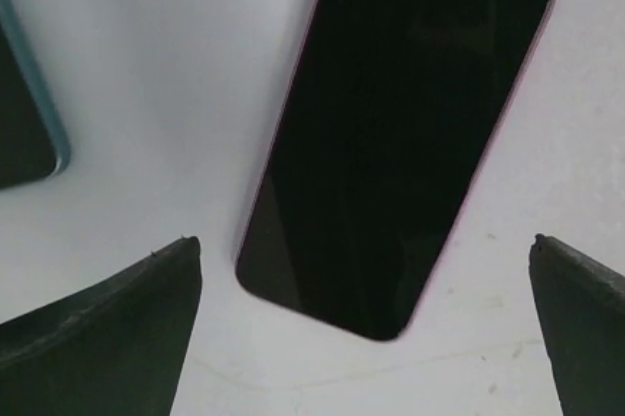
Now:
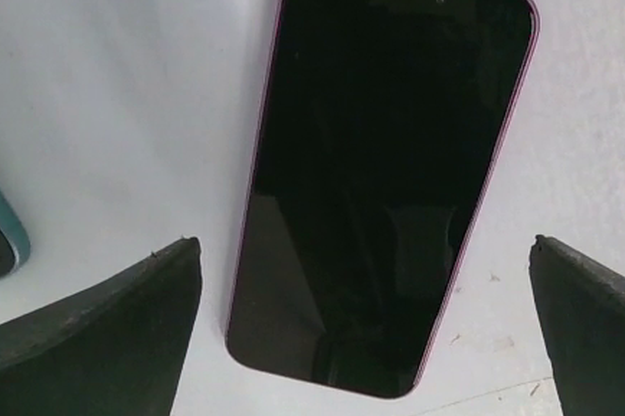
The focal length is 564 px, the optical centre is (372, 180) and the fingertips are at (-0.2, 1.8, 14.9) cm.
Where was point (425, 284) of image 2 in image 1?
[426, 232]
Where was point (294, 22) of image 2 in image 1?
out of view
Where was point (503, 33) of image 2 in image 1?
[522, 2]
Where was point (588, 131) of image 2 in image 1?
[589, 105]
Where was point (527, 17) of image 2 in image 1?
out of view
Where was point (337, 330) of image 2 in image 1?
[340, 268]
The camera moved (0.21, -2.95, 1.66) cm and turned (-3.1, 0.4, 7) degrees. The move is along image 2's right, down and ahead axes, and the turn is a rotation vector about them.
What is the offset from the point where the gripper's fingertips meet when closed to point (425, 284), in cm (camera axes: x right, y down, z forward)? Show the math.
In image 1: (426, 232)
Lens distortion: small
With the camera's turn undone = (426, 232) rotated by (3.1, -0.4, -7) degrees = (426, 195)
Disparity in y = 195 - 284 = -89 px
Pixels from centre = 195 - 180 = 15 px
Depth = (focal length · move down - pixels from centre · move ahead) / disparity = (564 · (-2.95) - 15 · 1.66) / (-89) = (-1663.8 - 24.9) / (-89) = -1688.7 / (-89) = 19.0 cm
Right of the camera = (x - centre x) · depth / focal length = (425 - 372) · 19.0 / 564 = 1.8 cm
Down from the camera = (y - centre y) · depth / focal length = (284 - 180) · 19.0 / 564 = 3.5 cm
From the fingertips = (right, down, depth) - fingertips = (1.8, 3.5, 19.0) - (-0.2, 1.8, 14.9) = (2.0, 1.7, 4.1) cm
Between the fingers? no
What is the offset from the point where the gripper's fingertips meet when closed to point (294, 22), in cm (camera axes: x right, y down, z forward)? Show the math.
In image 1: out of view, so can't triangulate
Estimated depth ≈ 15.7 cm
Right of the camera = (x - centre x) · depth / focal length = (294 - 372) · 15.7 / 564 = -2.2 cm
Down from the camera = (y - centre y) · depth / focal length = (22 - 180) · 15.7 / 564 = -4.4 cm
From the fingertips = (right, down, depth) - fingertips = (-2.2, -4.4, 15.7) - (-0.2, 1.8, 14.9) = (-2.0, -6.2, 0.8) cm
Between the fingers? no
